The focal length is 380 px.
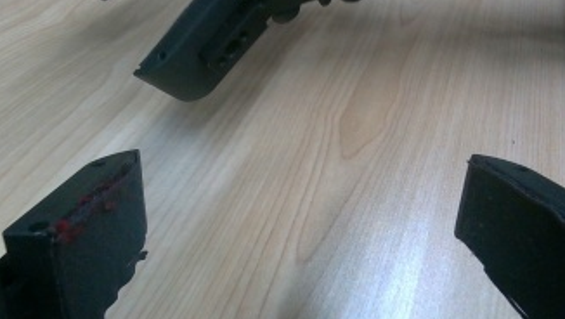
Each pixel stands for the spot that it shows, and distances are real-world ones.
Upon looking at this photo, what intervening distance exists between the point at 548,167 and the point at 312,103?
0.130 m

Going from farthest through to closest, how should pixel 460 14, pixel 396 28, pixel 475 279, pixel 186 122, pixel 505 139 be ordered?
pixel 460 14
pixel 396 28
pixel 505 139
pixel 186 122
pixel 475 279

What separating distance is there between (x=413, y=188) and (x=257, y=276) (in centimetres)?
8.7

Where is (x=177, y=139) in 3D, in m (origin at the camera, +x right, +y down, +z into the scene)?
(-0.050, -0.010, 0.178)

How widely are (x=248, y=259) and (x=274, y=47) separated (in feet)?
0.433

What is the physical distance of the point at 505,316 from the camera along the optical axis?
154 millimetres

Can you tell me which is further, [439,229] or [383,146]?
[383,146]

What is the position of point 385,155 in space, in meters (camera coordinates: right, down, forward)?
(0.052, -0.002, 0.192)

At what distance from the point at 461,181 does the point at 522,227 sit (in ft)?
0.388

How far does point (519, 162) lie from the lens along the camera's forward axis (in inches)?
8.04

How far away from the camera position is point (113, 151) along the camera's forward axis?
0.554ft

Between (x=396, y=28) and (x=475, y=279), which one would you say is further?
(x=396, y=28)

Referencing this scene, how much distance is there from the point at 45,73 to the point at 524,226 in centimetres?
21.2

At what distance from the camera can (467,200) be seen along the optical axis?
96mm

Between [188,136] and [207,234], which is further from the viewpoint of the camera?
[188,136]

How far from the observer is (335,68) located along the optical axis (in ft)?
0.736

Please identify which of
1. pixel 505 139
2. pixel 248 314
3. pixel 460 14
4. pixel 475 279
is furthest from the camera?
pixel 460 14

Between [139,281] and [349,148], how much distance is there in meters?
0.114

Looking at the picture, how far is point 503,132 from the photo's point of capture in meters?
0.215

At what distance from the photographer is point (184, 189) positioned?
0.537 ft

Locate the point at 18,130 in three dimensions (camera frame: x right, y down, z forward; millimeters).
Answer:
(-122, -13, 167)

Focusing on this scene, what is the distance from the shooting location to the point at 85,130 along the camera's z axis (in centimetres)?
17.3

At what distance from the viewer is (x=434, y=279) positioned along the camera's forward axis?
6.23 inches
